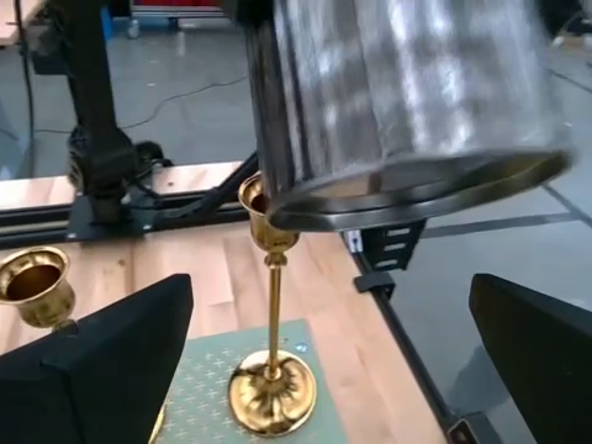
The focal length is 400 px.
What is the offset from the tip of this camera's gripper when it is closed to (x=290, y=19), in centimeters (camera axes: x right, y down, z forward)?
(-1.3, -7.6, 0.1)

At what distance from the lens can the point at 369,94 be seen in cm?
9.7

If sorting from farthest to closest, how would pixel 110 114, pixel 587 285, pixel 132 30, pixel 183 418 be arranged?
pixel 132 30
pixel 587 285
pixel 110 114
pixel 183 418

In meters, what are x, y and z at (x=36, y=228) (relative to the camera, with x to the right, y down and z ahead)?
(-0.405, 0.011, 0.620)

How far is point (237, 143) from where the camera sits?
2597 mm

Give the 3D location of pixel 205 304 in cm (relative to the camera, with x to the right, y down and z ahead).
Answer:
(-12.6, 11.4, 55.4)

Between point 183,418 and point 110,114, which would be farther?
point 110,114

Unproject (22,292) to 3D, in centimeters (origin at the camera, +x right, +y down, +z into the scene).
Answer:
(-12.5, 3.2, 18.1)

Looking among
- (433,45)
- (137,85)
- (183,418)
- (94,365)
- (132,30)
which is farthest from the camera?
(132,30)

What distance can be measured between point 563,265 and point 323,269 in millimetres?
1909

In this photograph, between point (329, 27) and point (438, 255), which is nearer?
point (329, 27)

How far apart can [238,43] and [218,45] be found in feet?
0.702

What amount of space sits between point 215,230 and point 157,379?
59.5cm

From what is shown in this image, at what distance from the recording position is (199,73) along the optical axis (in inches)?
135.65

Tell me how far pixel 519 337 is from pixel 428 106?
0.056 m

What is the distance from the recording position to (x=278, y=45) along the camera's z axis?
0.114m

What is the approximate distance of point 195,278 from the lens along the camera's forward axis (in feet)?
1.930

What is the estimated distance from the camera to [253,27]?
0.126 meters

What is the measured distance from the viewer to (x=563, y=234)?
7.206 ft

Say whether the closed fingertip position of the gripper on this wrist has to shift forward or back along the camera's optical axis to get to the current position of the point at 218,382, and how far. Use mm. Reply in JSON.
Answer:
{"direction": "forward", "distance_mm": 199}

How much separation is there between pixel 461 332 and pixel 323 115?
1.746 metres

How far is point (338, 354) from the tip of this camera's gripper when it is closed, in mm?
427

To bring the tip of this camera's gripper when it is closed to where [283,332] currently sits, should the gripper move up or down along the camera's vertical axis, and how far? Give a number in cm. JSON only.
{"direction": "down", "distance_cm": 7.7}

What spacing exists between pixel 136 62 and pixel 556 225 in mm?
3470

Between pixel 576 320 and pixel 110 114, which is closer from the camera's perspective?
pixel 576 320

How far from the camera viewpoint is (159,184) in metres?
0.753

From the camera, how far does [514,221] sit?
2.250 m
